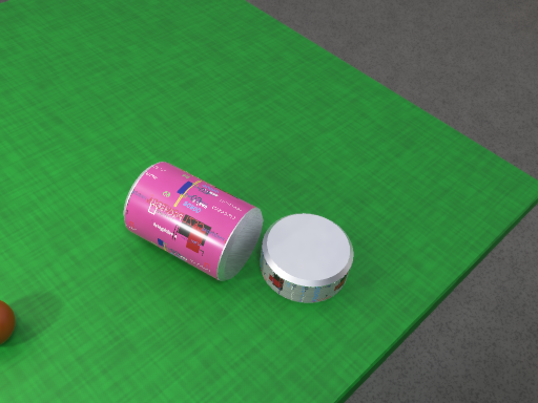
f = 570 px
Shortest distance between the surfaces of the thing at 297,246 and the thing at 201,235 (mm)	5
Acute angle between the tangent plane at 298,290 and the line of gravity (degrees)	1
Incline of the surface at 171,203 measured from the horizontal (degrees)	28
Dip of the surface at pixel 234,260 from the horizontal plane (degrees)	90
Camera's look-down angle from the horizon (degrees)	48
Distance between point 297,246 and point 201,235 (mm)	92
